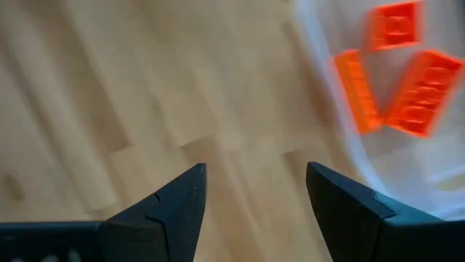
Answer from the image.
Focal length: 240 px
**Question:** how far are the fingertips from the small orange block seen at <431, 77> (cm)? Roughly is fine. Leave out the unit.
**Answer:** 17

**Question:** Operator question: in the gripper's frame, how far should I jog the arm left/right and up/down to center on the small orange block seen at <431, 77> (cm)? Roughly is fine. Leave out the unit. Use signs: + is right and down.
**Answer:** [14, -3]

